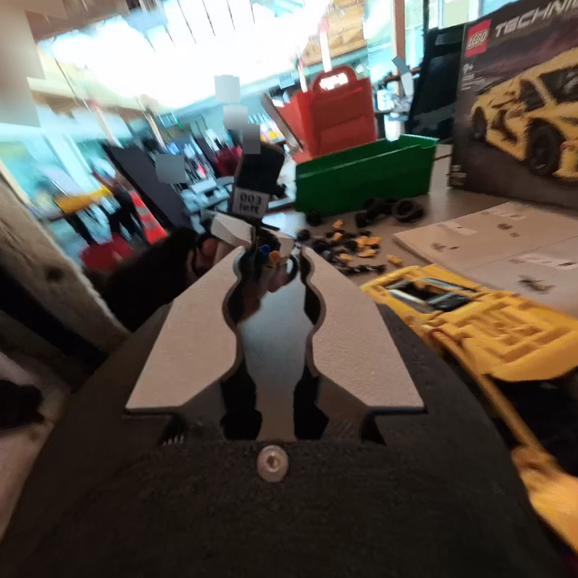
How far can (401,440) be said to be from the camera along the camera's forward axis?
0.194 ft

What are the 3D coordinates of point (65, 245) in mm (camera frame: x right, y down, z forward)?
(-2803, -546, 3232)

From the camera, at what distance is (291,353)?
11.21 inches

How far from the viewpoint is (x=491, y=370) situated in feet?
0.489

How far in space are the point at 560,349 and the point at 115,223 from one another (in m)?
3.731

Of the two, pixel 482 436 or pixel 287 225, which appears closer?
pixel 482 436

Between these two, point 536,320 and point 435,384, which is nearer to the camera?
point 435,384

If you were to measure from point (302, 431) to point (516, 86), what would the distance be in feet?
1.798

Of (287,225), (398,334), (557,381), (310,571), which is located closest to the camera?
(310,571)

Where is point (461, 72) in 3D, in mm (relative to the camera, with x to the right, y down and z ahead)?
(298, -374, 465)

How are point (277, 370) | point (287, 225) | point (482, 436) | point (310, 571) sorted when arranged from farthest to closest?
1. point (287, 225)
2. point (277, 370)
3. point (482, 436)
4. point (310, 571)

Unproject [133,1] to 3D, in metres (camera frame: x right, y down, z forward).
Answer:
(-2.027, -3.748, 3.283)

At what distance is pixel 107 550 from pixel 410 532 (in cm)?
4.6

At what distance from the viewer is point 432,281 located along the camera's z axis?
0.777 ft

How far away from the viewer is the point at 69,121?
4685 mm

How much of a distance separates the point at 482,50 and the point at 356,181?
0.856ft

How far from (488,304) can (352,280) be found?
0.193 metres

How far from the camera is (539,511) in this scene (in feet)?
0.385

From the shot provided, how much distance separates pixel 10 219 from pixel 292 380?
11.46 inches

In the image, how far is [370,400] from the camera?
0.066 meters

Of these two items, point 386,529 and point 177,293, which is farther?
point 177,293

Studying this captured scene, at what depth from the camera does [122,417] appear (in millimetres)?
61

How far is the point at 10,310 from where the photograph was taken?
233 mm
